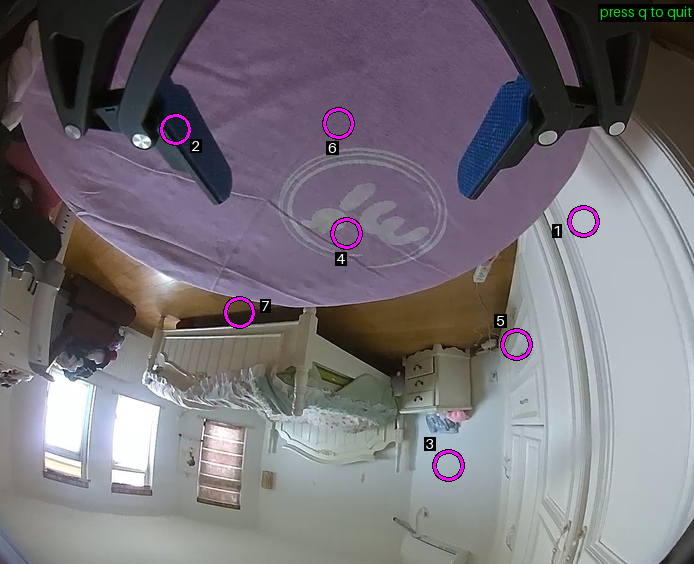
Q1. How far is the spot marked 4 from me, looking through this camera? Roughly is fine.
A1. ~27 centimetres

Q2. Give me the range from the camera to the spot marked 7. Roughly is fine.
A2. ~202 centimetres

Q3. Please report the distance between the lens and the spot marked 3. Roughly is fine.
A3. ~222 centimetres

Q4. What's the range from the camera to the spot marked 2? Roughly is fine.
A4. ~6 centimetres

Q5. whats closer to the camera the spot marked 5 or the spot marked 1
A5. the spot marked 1

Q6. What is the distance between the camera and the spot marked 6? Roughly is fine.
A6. ~17 centimetres

